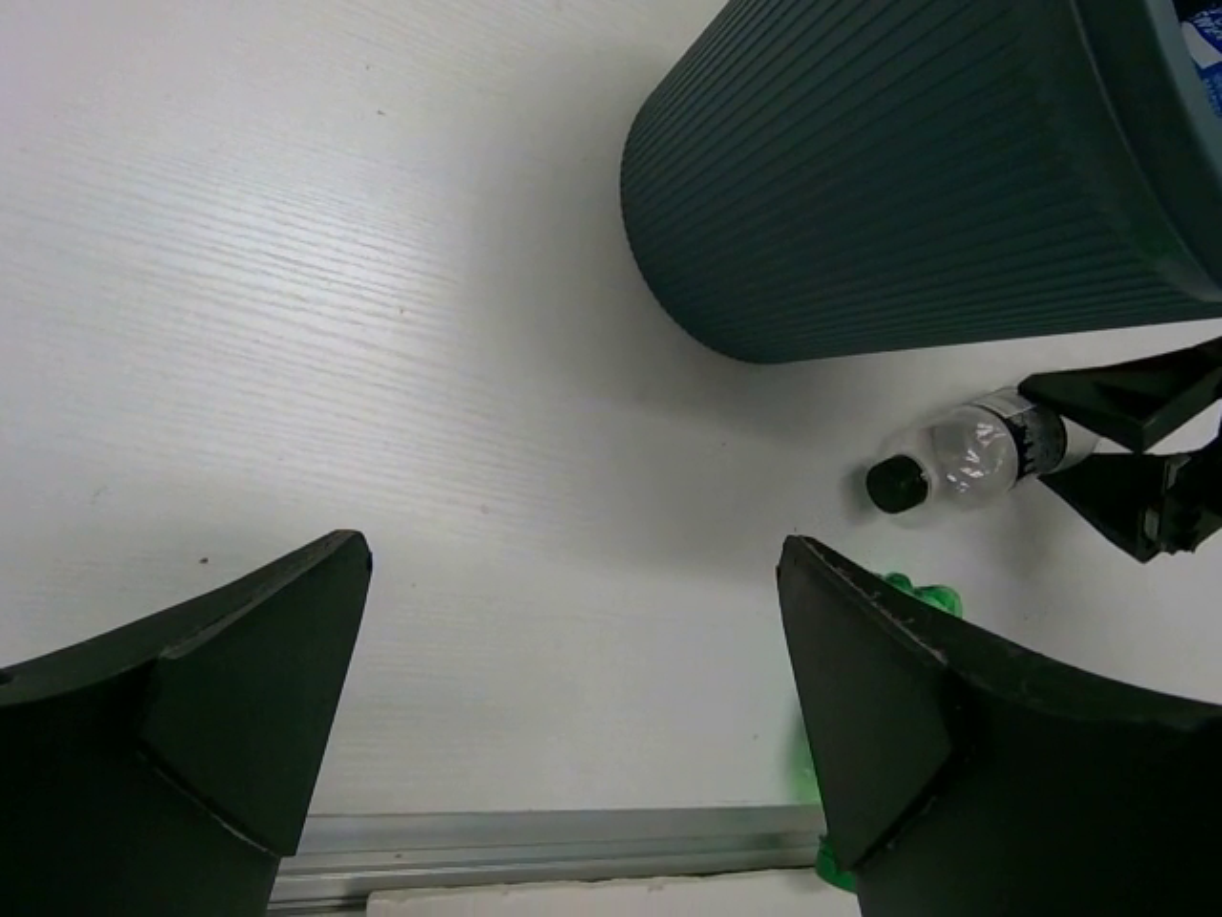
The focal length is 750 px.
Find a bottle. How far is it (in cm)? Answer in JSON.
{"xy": [961, 459], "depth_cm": 39.8}
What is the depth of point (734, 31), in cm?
26.9
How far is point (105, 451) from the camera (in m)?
0.27
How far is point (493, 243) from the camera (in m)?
0.34
